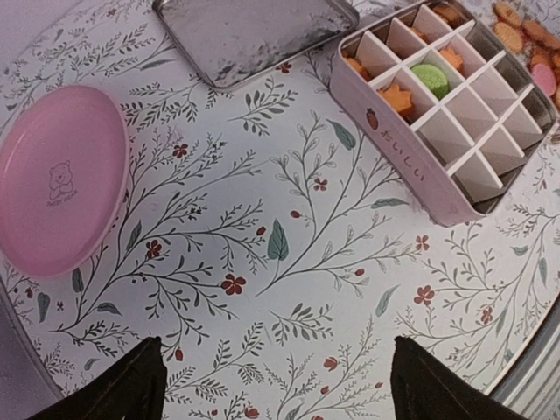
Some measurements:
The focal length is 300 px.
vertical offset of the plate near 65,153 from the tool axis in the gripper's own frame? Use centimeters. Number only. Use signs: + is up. 2.7
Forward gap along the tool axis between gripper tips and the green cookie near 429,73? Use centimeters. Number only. 19.0
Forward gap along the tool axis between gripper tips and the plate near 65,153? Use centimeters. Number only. 18.9
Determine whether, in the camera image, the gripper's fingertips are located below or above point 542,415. above
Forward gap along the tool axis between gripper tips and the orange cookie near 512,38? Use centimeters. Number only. 27.1
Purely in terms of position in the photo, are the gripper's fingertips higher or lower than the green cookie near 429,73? lower
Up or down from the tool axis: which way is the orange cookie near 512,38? up
